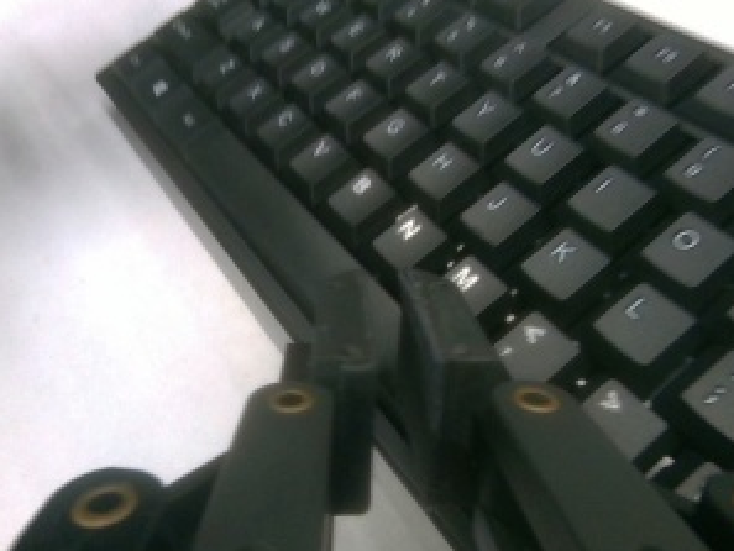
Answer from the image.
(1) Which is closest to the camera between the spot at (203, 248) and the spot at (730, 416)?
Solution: The spot at (730, 416).
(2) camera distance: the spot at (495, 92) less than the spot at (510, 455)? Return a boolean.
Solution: False
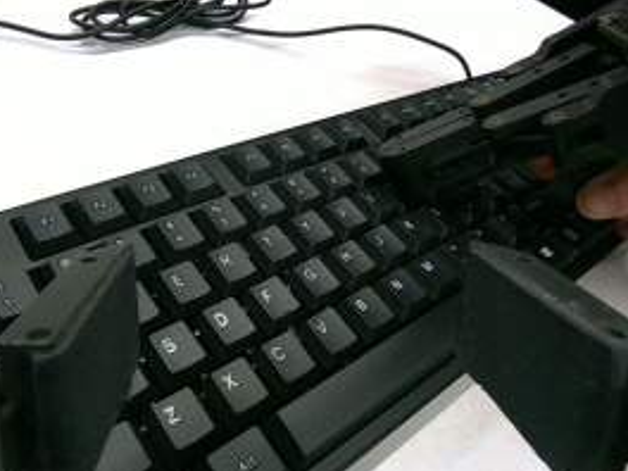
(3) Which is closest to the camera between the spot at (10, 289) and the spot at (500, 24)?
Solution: The spot at (10, 289).
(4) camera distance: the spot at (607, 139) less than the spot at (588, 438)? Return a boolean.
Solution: False
